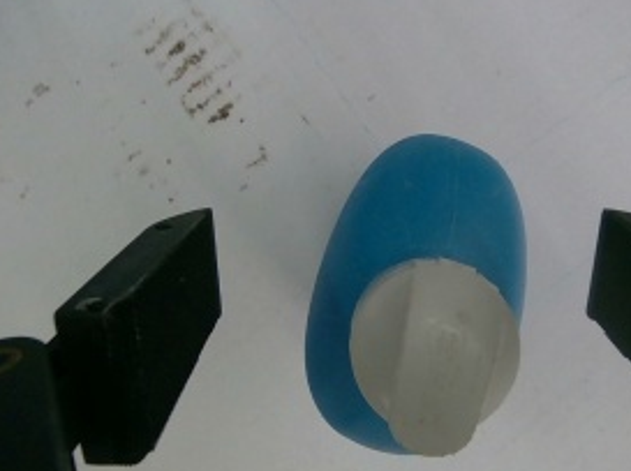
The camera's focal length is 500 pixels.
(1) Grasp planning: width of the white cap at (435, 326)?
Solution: ~0.033 m
